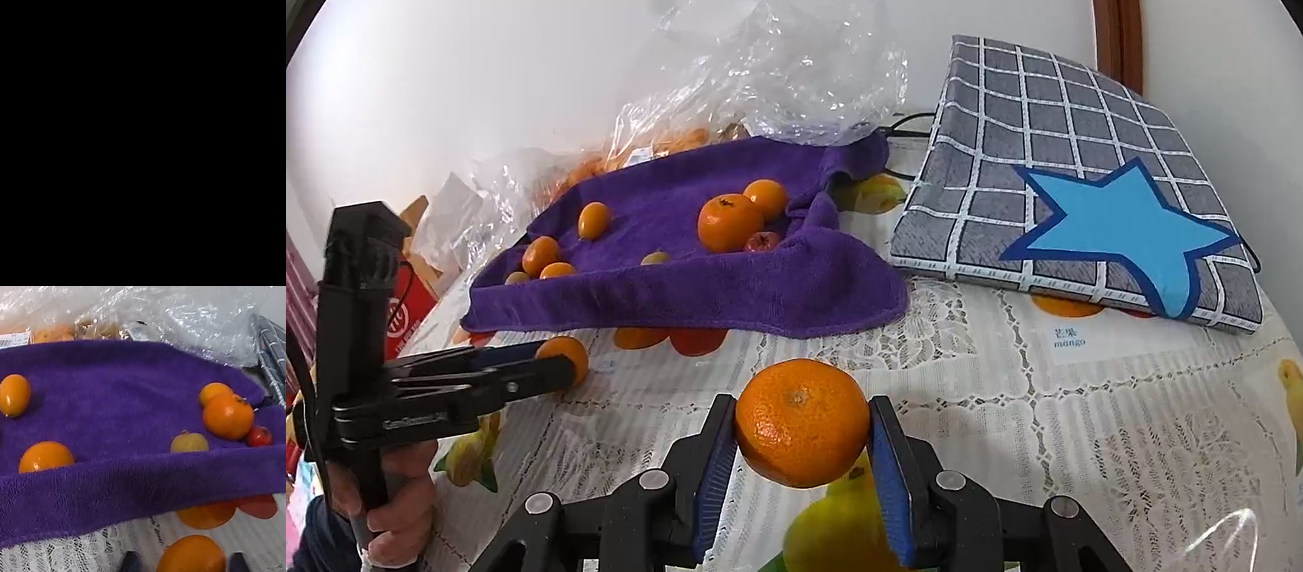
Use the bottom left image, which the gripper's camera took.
Guess how far the purple towel at <89, 497> is from the lens. Use a full sentence. Answer: From the look of it, the purple towel at <89, 497> is 11.9cm from the camera.
Tell me whether the orange at <191, 571> is closer to the camera than point <177, 477>. True or false? Answer: true
At what distance from the camera does point <109, 494> appear? Use a full sentence. Answer: The range from the camera to point <109, 494> is 12.2cm.
the depth at point <135, 326>? Use a full sentence. Answer: Point <135, 326> appears at a camera distance of 32.7cm.
Checking: how far is point <199, 368> from my camera right now? Use a full sentence. Answer: From the lens, point <199, 368> is about 29.9cm away.
How far does the camera sit from point <59, 357>? Use a full sentence. Answer: The distance from the camera to point <59, 357> is 27.0cm.
How far away from the viewer does point <123, 317> sit? Use a full sentence. Answer: Point <123, 317> has a depth from the camera of 33.1cm.
Can you tell if point <259, 562> is more than 6.2cm away from the camera? True or false? Answer: true
